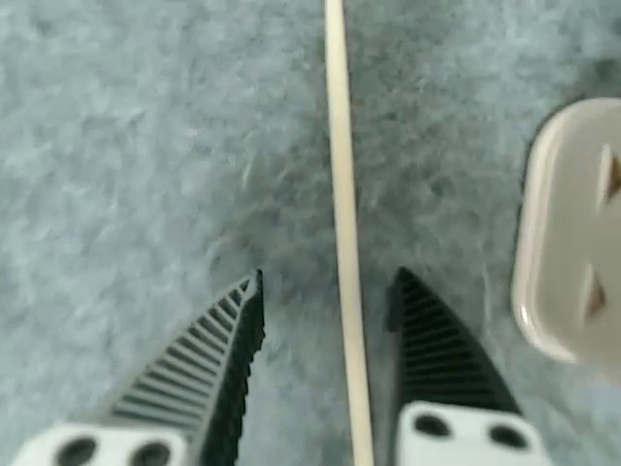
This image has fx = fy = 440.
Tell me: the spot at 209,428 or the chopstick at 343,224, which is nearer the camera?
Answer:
The spot at 209,428
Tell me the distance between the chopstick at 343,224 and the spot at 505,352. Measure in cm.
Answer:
7.3 cm
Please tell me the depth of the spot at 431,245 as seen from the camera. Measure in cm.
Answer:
15.0 cm
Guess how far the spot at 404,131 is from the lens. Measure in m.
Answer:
0.147 m
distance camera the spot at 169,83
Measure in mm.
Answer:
141 mm
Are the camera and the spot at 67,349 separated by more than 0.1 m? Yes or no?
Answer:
Yes
